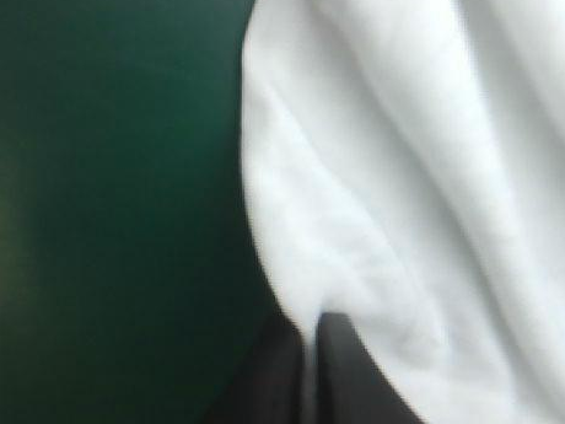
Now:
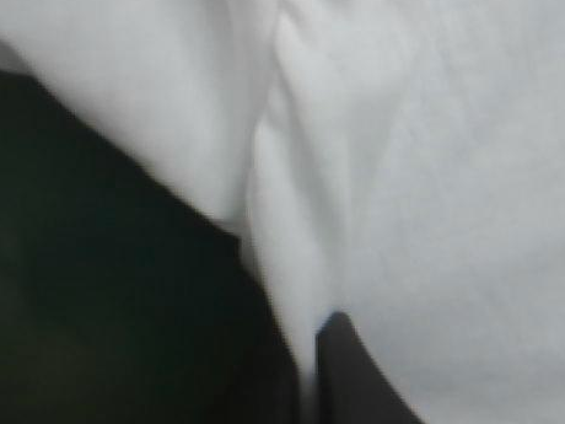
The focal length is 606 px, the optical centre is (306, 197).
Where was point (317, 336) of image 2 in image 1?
on the gripper
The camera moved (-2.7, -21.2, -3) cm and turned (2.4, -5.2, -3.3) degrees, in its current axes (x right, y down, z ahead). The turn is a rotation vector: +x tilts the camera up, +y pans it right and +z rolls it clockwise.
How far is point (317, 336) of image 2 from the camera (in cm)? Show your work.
Same point in image 1: it moves with the camera, so can't triangulate
Depth: about 10.5 cm
